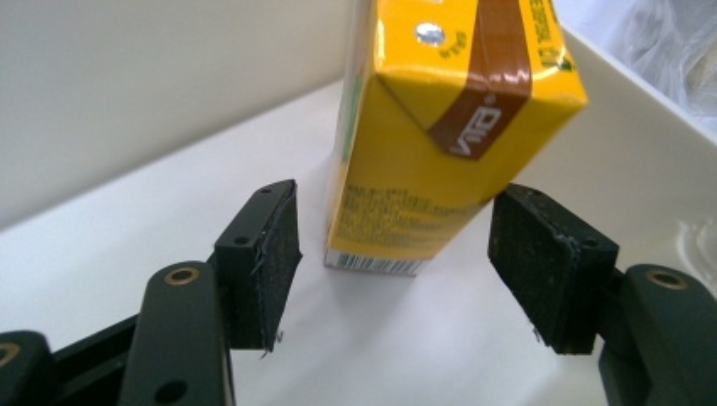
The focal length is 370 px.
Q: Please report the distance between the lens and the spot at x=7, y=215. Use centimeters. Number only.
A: 15.3
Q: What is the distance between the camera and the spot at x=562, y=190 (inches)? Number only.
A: 5.9
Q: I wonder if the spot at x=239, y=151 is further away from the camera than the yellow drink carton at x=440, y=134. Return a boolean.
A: True
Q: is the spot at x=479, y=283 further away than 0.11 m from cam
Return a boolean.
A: True
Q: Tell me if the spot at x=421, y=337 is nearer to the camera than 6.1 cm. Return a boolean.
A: False
